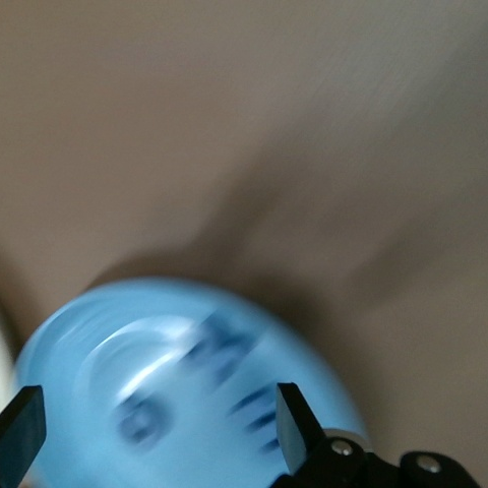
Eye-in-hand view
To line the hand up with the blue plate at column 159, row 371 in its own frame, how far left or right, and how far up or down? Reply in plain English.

The alignment correction needed for the blue plate at column 159, row 371 in the tool frame is 0.5 cm left and 2.1 cm down.

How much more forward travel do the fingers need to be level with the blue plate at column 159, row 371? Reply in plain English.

The axial distance from the jaws to the blue plate at column 159, row 371 is 6.4 cm.

